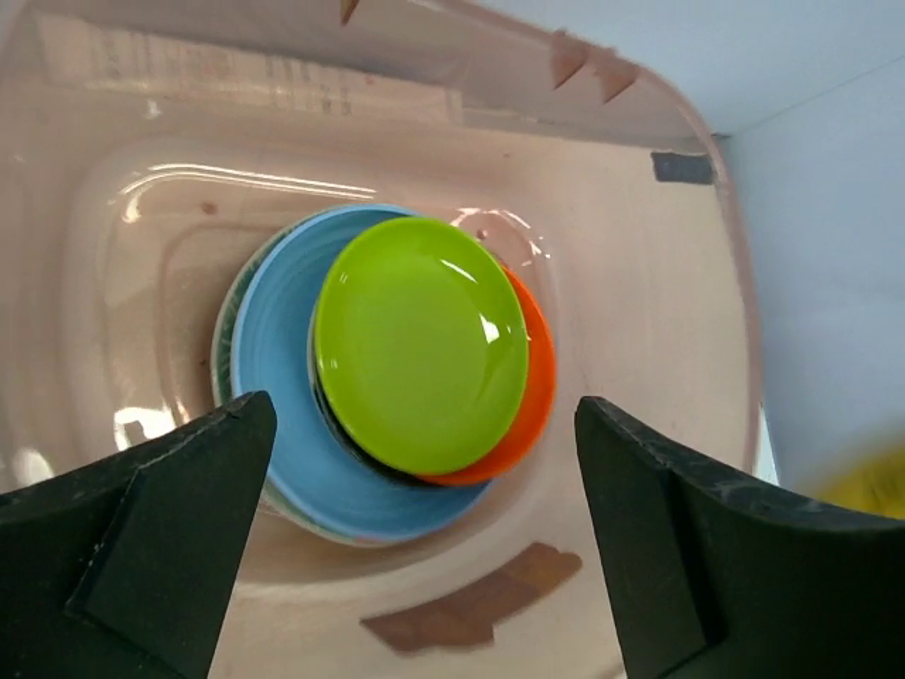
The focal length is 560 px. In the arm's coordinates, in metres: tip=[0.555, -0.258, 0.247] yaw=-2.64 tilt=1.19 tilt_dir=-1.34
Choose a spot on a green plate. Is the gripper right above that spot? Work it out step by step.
Green plate: pixel (419, 324)
Spot straight below the gripper: (228, 439)
Gap right in the picture ≈ 0.089 m
Gap up in the picture ≈ 0.068 m
Picture right, in the arm's axes = (cos(yaw), sin(yaw)) = (cos(-2.64), sin(-2.64)) = (-0.877, -0.481)
Picture up, in the arm's axes = (-sin(yaw), cos(yaw)) = (0.481, -0.877)
Move = gap right · picture right + gap up · picture up = 0.089 · (-0.877, -0.481) + 0.068 · (0.481, -0.877) = (-0.045, -0.102) m
New position = tip + move = (0.555, -0.258) + (-0.045, -0.102) = (0.510, -0.360) m
Length of the move = √((-0.045)² + (-0.102)²) = 0.111 m
Lined up (within 0.02 m)? 0.111 ≥ 0.02, so no
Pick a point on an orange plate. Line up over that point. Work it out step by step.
Orange plate: pixel (523, 434)
Spot straight below the gripper: (228, 439)
Gap right in the picture ≈ 0.167 m
Gap up in the picture ≈ 0.004 m
Picture right, in the arm's axes = (cos(yaw), sin(yaw)) = (cos(-2.64), sin(-2.64)) = (-0.877, -0.481)
Picture up, in the arm's axes = (-sin(yaw), cos(yaw)) = (0.481, -0.877)
Move = gap right · picture right + gap up · picture up = 0.167 · (-0.877, -0.481) + 0.004 · (0.481, -0.877) = (-0.145, -0.084) m
New position = tip + move = (0.555, -0.258) + (-0.145, -0.084) = (0.410, -0.342) m
Length of the move = √((-0.145)² + (-0.084)²) = 0.168 m
Already lined up (within 0.02 m)? 0.168 ≥ 0.02, so no
